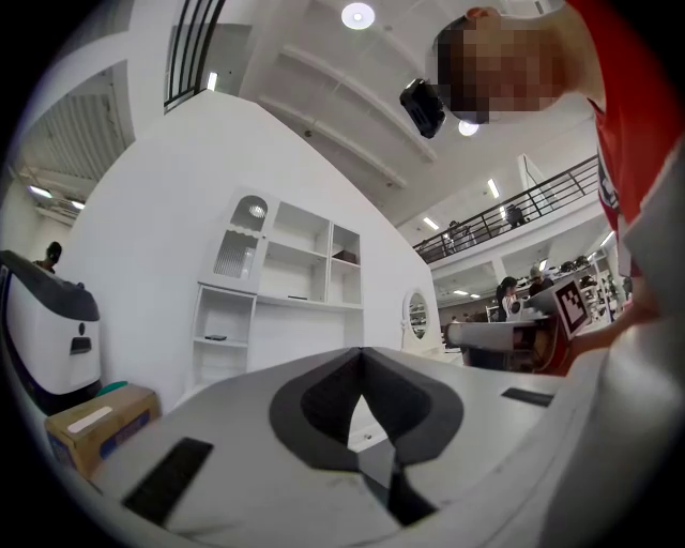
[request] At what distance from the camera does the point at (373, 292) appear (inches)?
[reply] Somewhere near 58.9 inches.
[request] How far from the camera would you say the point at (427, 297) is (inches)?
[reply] Its depth is about 83.5 inches.
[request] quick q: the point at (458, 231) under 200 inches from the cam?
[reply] yep
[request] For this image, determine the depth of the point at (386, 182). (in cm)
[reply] I'd say 426.8 centimetres.
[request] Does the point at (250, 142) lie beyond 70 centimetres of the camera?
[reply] yep
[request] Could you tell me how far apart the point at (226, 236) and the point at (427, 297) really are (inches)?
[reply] Straight line: 91.3 inches.
